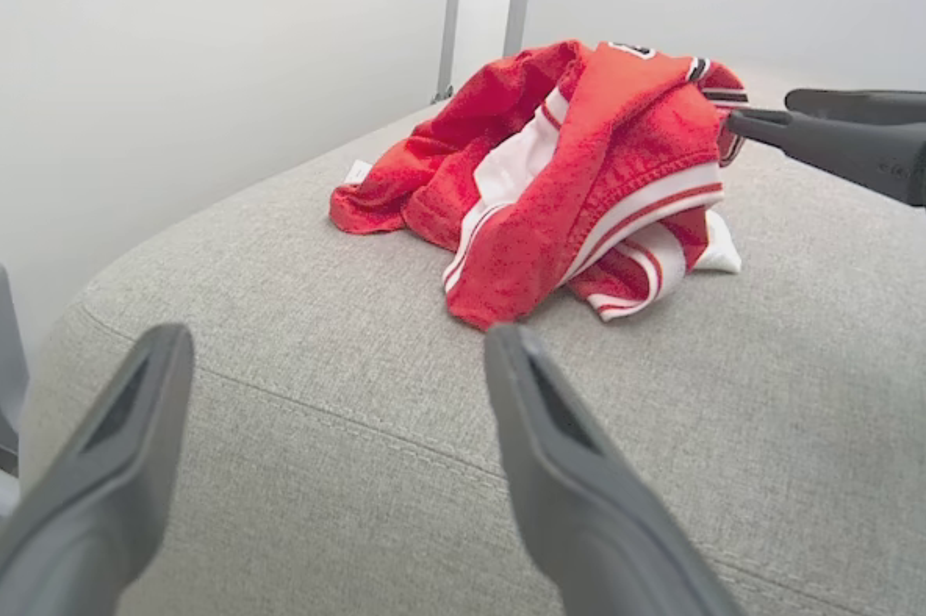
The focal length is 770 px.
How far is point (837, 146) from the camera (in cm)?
30.0
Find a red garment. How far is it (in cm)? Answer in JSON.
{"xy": [554, 180], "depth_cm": 33.1}
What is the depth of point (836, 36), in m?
1.14
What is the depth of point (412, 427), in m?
0.32
